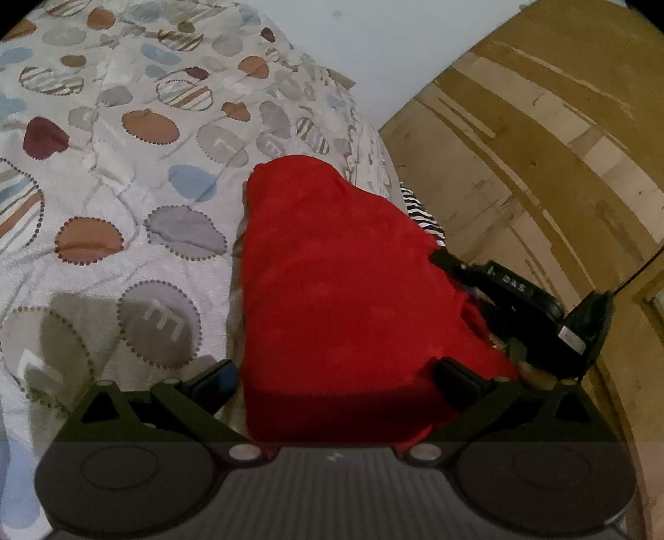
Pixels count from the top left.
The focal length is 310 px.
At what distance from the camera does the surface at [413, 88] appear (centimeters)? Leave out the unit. 134.8
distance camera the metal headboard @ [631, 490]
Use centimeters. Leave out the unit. no metal headboard visible
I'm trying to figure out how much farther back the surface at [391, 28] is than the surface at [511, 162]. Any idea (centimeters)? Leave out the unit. 17.3
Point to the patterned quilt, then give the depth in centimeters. [124, 174], 18.4cm
